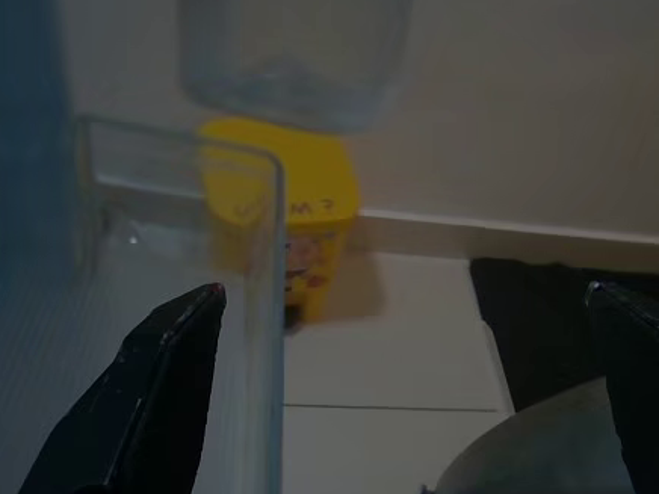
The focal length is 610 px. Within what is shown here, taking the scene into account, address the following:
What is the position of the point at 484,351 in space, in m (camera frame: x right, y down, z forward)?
(0.268, 0.179, 1.026)

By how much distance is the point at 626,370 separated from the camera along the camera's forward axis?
3.59 inches

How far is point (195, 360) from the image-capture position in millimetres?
92

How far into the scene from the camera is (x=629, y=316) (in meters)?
0.094

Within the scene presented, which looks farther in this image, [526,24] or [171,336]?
[526,24]

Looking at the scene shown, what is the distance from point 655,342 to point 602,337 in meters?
0.020

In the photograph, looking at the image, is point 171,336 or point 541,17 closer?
point 171,336

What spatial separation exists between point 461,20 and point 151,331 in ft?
2.833

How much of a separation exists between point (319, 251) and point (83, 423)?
83.5 centimetres

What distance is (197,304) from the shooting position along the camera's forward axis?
0.327 feet

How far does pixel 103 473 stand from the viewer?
0.221 ft

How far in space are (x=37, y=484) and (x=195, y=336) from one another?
0.030m

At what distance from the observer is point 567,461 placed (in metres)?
0.335

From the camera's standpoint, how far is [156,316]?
0.325ft

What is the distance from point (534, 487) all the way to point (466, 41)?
2.235ft

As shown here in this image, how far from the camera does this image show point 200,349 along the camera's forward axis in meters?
0.095

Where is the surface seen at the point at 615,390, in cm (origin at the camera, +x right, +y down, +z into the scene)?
(4.7, 2.3, 9.5)

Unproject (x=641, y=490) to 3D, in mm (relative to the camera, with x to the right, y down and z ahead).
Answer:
(46, 36, 86)

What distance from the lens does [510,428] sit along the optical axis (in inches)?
15.96
